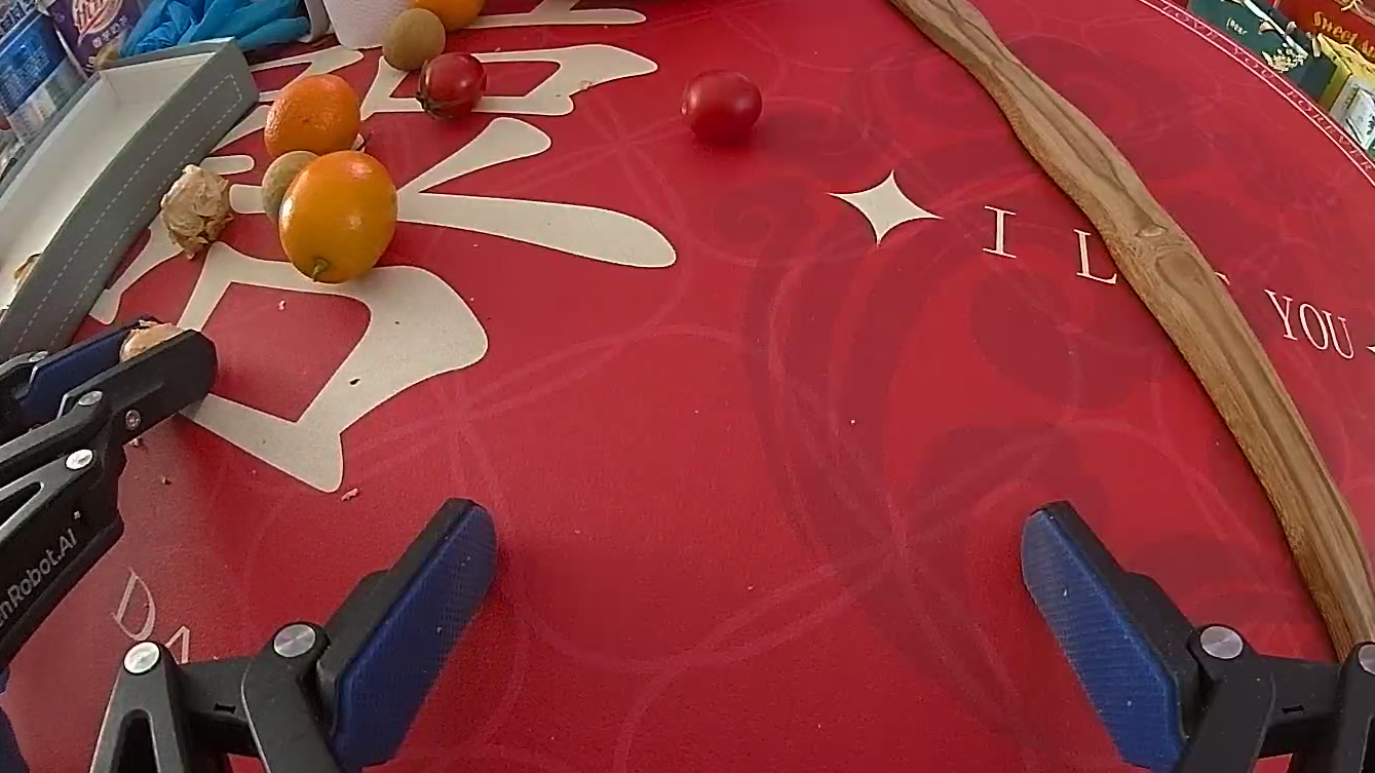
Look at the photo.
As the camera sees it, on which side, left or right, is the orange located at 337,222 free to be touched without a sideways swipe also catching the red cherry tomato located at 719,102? left
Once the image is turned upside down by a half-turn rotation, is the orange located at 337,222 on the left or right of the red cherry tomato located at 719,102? right
